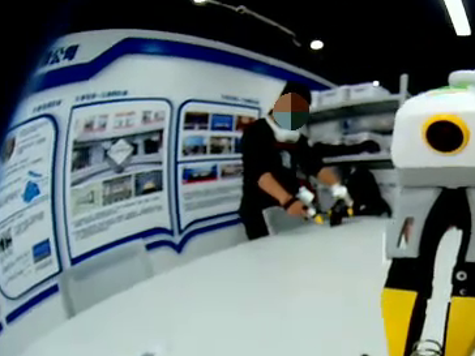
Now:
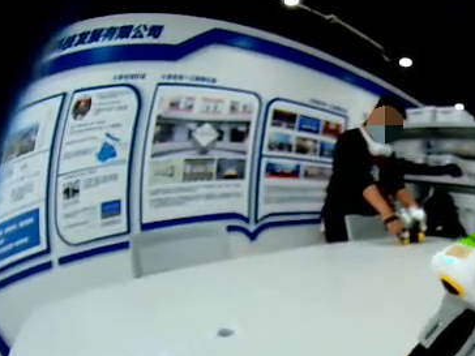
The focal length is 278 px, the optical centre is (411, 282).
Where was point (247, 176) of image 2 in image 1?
[165, 187]
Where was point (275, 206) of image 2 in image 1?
[197, 212]
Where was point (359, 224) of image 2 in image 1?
[278, 216]
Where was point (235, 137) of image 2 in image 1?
[149, 148]
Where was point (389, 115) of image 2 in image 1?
[294, 100]
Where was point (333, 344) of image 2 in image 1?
[251, 348]
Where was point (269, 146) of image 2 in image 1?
[184, 151]
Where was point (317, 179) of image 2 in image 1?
[236, 177]
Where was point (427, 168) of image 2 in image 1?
[345, 148]
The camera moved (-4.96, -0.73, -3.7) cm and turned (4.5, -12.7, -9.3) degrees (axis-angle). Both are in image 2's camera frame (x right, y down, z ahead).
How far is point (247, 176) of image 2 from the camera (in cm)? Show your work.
In image 1: (165, 187)
Lens distortion: too large to triangulate
Estimated depth ≈ 182.1 cm
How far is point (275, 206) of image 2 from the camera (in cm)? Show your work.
In image 1: (197, 212)
Lens distortion: too large to triangulate
Estimated depth ≈ 215.4 cm
